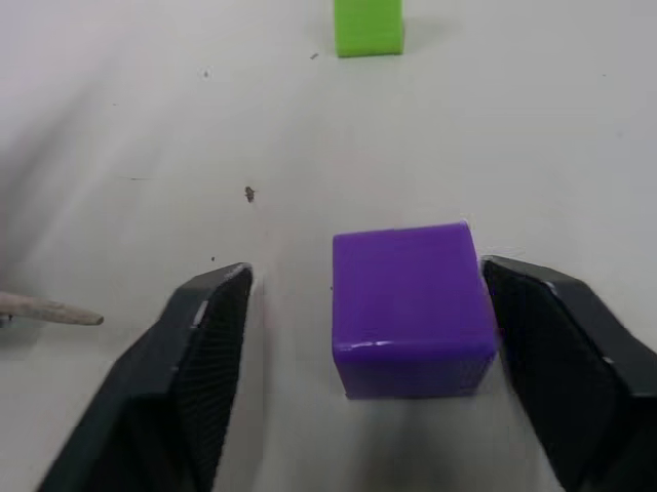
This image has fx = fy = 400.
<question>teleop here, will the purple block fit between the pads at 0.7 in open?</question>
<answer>No</answer>
